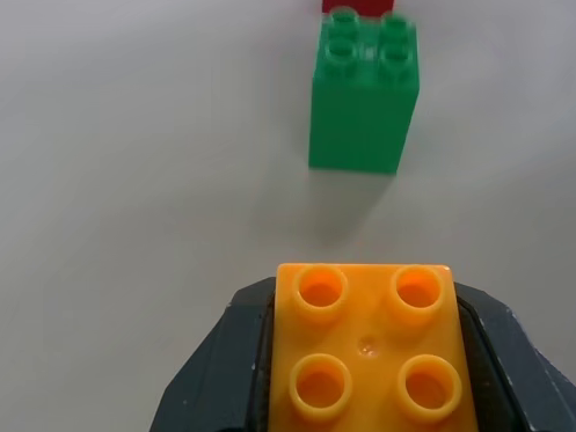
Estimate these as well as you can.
[request] width of the green cube at 366,77? Roughly is fine.
[reply] 3 cm
[request] depth of the green cube at 366,77
Roughly is fine.
[reply] 13 cm
[request] the depth at the orange-yellow cube at 372,389? Roughly is fine.
[reply] 7 cm
[request] Looking at this picture, how long is the green cube at 366,77? Roughly is fine.
[reply] 5 cm
